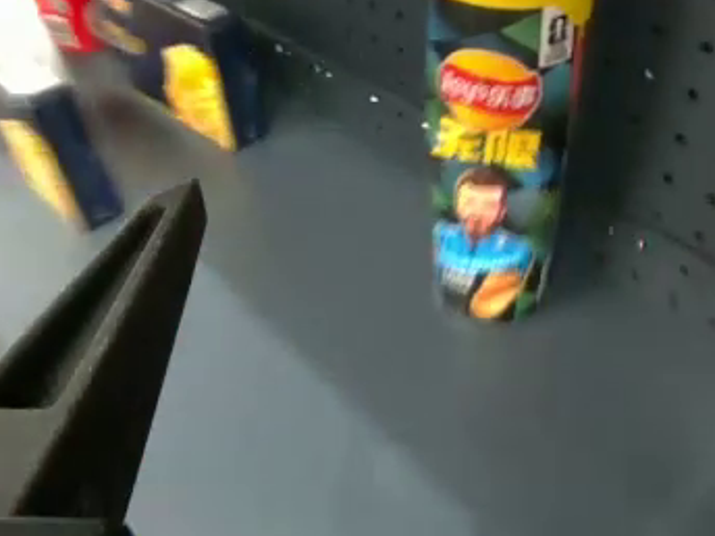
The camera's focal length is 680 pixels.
Operator: Estimate the true distance between the spot at pixel <404, 17> and the spot at pixel <449, 225>. Measure in centimetres.
Robot: It comes to 14.2 cm.
Operator: Estimate the true distance between the spot at pixel <23, 493> and the spot at pixel <298, 377>. Measure in centimetres.
Robot: It comes to 30.7 cm.
Operator: Estimate the true distance between the spot at pixel <63, 136> and the spot at pixel <398, 374>. Measure in centimetres.
Robot: It comes to 24.2 cm.
Operator: Say the depth of the spot at pixel <449, 225>. Measure in centimetres.
Robot: It's about 35.2 cm away.
Operator: Need to know the nearer one: the spot at pixel <412, 212> or the spot at pixel <23, 493>.
Robot: The spot at pixel <23, 493>, it seems.
Operator: In this picture, how far from the camera is the spot at pixel <398, 374> in centimetres?
Robot: Around 37.2 cm.
Operator: Where along the depth axis is the spot at pixel <63, 136>, counting from the camera in centimetres?
Robot: The camera is 41.7 cm from the spot at pixel <63, 136>.
